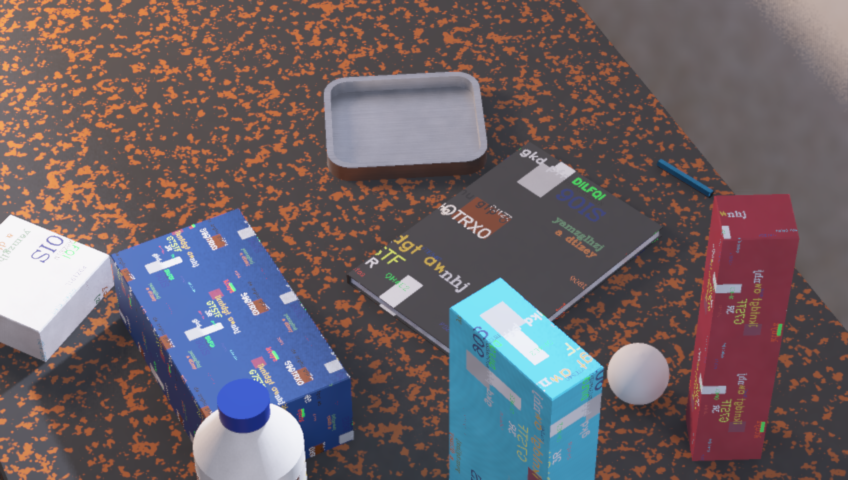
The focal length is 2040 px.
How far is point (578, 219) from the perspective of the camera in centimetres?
143.4

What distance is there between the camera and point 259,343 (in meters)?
1.284

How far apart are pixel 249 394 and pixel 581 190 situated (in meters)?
0.382

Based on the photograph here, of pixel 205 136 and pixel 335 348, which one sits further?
pixel 205 136

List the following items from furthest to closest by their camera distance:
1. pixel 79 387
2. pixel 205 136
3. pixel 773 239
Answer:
pixel 205 136, pixel 79 387, pixel 773 239

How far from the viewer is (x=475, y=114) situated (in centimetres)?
151.8

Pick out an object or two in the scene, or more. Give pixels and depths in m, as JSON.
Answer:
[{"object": "book", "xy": [509, 239], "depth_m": 1.420}]

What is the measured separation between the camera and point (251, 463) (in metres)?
1.164

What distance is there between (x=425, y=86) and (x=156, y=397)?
0.349m

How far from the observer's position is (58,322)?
1353mm

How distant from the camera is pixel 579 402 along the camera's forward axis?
1133 millimetres

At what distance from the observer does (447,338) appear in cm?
135.6

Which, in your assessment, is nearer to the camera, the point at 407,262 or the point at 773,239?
the point at 773,239

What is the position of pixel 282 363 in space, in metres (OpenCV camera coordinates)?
(-0.088, 0.077, 1.272)

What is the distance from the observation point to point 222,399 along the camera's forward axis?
1.159 meters

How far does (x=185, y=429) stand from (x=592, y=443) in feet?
0.942

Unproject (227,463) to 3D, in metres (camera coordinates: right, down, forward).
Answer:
(-0.112, 0.128, 1.165)

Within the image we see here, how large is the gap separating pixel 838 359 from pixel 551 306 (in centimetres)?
19.4
